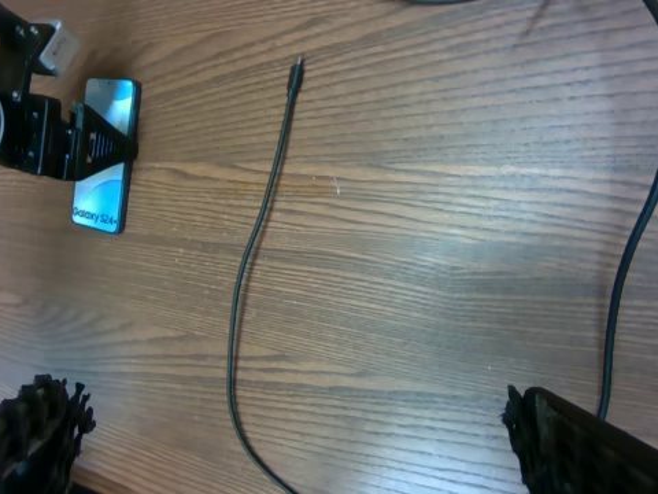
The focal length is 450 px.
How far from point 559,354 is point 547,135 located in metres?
0.145

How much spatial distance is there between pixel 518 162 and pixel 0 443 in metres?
0.313

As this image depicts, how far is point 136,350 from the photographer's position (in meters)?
0.453

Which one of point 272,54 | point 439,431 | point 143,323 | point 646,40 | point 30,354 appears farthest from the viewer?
point 30,354

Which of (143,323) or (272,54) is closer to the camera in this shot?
(272,54)

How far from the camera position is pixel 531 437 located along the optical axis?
0.092 meters

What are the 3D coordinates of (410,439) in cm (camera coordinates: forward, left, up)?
(34.4, -6.2, -14.7)

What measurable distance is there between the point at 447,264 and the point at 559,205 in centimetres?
8.2

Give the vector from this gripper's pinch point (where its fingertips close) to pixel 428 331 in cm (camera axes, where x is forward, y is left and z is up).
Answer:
(24.1, -7.9, -2.8)

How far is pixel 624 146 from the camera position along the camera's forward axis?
284 millimetres

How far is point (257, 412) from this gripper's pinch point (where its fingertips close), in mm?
329

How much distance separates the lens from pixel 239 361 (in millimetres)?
403

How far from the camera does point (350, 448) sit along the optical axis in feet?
1.193

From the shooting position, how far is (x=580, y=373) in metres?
0.298

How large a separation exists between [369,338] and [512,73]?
21.5cm

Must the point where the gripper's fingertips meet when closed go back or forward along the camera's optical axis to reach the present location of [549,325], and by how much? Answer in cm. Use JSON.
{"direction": "forward", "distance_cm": 20.9}

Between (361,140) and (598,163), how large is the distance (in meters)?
0.160

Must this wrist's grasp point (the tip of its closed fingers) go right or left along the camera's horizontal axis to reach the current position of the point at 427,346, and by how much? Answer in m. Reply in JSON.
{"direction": "right", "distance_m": 0.078}

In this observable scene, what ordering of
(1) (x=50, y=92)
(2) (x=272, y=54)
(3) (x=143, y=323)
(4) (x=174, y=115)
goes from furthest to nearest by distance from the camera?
(1) (x=50, y=92) → (3) (x=143, y=323) → (4) (x=174, y=115) → (2) (x=272, y=54)

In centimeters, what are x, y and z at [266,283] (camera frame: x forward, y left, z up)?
(38.8, 5.5, -3.2)

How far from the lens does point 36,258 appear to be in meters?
0.512

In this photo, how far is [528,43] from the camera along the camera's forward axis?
30.2 centimetres

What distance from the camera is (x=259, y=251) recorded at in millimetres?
389

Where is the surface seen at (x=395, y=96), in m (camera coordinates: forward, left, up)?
(0.338, -0.049, 0.113)

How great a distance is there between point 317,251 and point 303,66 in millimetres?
153

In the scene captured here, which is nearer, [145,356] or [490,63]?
[490,63]

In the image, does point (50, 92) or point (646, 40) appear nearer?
point (646, 40)
